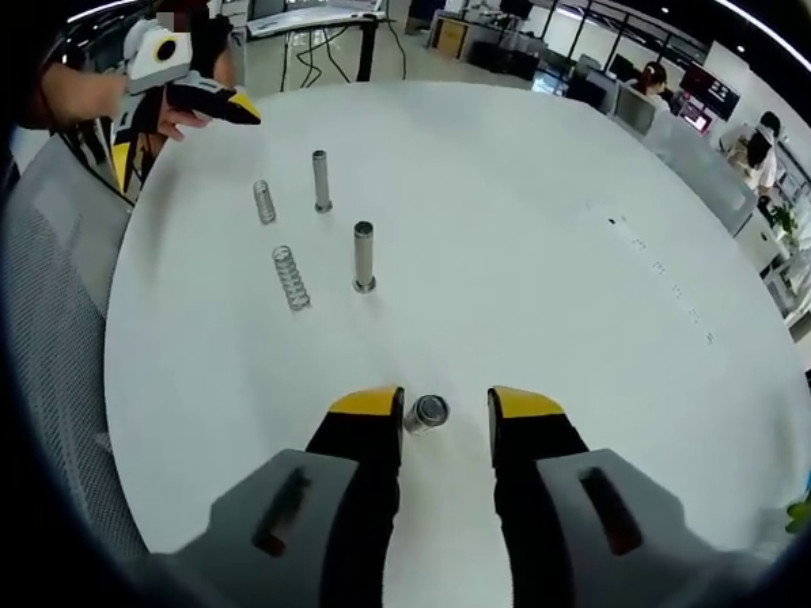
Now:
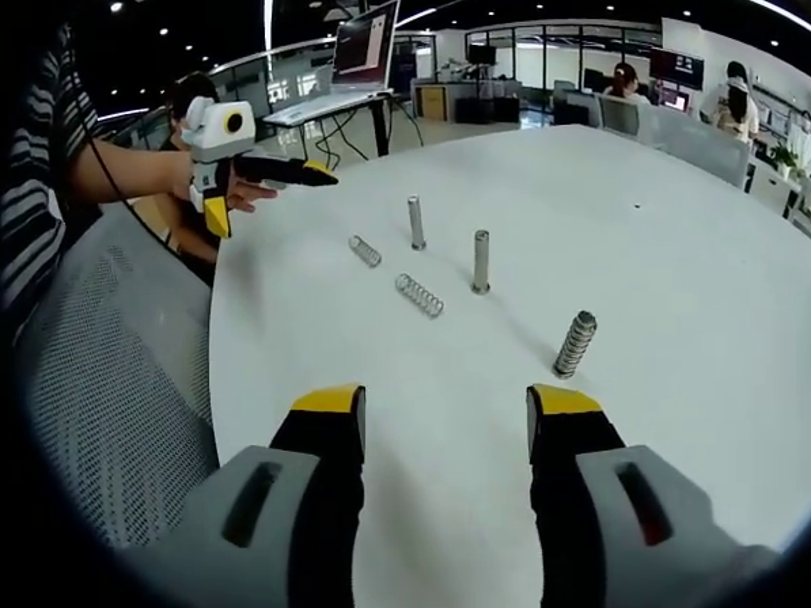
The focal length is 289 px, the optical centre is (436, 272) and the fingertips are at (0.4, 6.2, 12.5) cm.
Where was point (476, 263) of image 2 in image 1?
[357, 259]
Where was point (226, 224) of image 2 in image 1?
[124, 172]
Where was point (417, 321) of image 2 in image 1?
[280, 309]
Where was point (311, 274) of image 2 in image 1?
[213, 219]
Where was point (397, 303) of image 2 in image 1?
[271, 279]
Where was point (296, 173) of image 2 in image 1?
[221, 107]
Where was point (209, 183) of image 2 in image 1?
[125, 123]
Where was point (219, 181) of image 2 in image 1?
[138, 118]
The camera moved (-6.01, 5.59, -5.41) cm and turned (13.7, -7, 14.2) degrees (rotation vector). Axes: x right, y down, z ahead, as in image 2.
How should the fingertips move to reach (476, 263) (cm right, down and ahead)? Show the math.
Match in image 1: (357, 259)
Lens distortion: small
With the camera's turn undone = (357, 259) rotated by (-13.7, 7, -14.2) degrees = (400, 343)
Shift in y = 343 - 263 = 80 px
Pixels from centre = 343 - 272 = 71 px
Depth = (focal length * move down - pixels from centre * move ahead) / shift = (289 * 5.59 - 71 * (-5.41)) / 80 = (1615.51 - (-384.11)) / 80 = 1999.62 / 80 = 25.0 cm
Right of the camera = (x - centre x) * depth / focal length = (476 - 436) * 25.0 / 289 = 3.5 cm
Down from the camera = (y - centre y) * depth / focal length = (263 - 272) * 25.0 / 289 = -0.8 cm
Offset = (right, down, depth) - fingertips = (3.5, -0.8, 25.0) - (0.4, 6.2, 12.5) = (3.1, -7.0, 12.5) cm
Is that point where the fingertips would close? no
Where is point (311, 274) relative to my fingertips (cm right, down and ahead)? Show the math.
Match in image 1: (213, 219)
Lens distortion: large, but it has little effect on this depth
With the camera's turn undone = (213, 219) rotated by (-13.7, 7, -14.2) degrees = (266, 337)
Shift in y = 337 - 274 = 63 px
Pixels from centre = 337 - 272 = 65 px
Depth = (focal length * move down - pixels from centre * move ahead) / shift = (289 * 5.59 - 65 * (-5.41)) / 63 = (1615.51 - (-351.65)) / 63 = 1967.16 / 63 = 31.2 cm
Right of the camera: about -14.4 cm
Down from the camera: about 0.3 cm
Offset = (right, down, depth) - fingertips = (-14.4, 0.3, 31.2) - (0.4, 6.2, 12.5) = (-14.8, -5.9, 18.7) cm
Is that point where the fingertips would close? no
